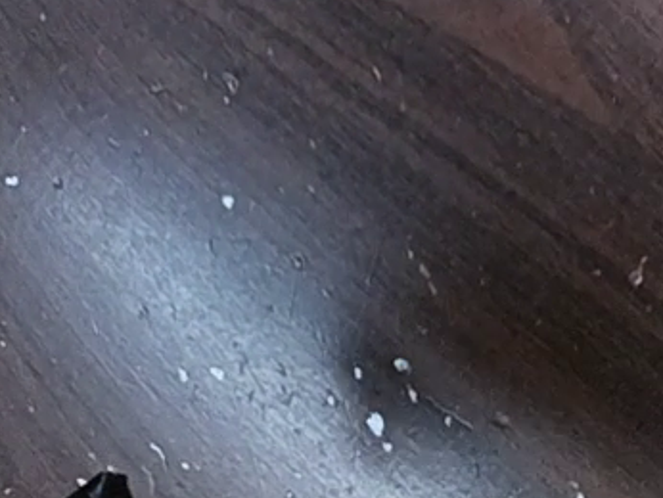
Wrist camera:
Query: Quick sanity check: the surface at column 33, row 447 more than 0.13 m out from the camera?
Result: Yes
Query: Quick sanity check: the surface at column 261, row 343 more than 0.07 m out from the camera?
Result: Yes
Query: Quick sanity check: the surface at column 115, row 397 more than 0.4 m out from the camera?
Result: No
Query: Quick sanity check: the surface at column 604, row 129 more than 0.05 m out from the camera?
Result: Yes
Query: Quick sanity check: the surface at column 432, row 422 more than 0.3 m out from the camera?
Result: No
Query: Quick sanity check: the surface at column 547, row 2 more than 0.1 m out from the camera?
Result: Yes
